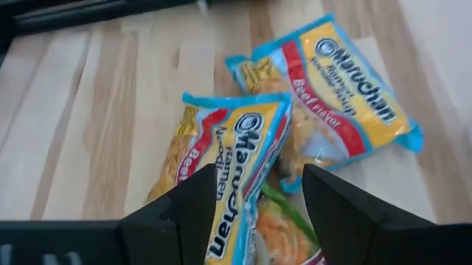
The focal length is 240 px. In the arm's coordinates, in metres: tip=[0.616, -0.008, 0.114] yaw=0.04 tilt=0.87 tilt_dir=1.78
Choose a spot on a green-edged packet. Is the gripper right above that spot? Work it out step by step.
Green-edged packet: at (276, 216)
Where the gripper would land: (271, 206)
Gap right in the picture ≈ 0.004 m
Gap up in the picture ≈ -0.007 m
Picture right, in the arm's axes = (cos(yaw), sin(yaw)) = (cos(0.04), sin(0.04)) = (0.999, 0.040)
Picture up, in the arm's axes = (-sin(yaw), cos(yaw)) = (-0.040, 0.999)
Move = gap right × picture right + gap up × picture up = 0.004 × (0.999, 0.040) + (-0.007) × (-0.040, 0.999) = (0.004, -0.007) m
Goal = tip + move = (0.616, -0.008) + (0.004, -0.007) = (0.620, -0.015) m
Length of the move = √(0.004² + (-0.007)²) = 0.008 m
Lined up (within 0.02 m)? 0.008 < 0.02, so yes
